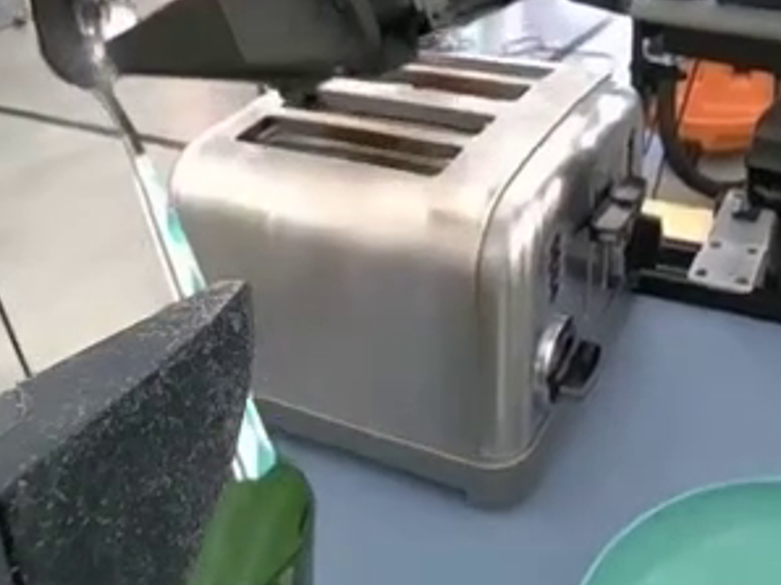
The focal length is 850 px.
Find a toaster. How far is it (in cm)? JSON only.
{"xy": [418, 203], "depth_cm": 45.0}
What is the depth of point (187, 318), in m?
0.09
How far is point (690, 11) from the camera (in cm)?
101.3
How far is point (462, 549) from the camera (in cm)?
46.3
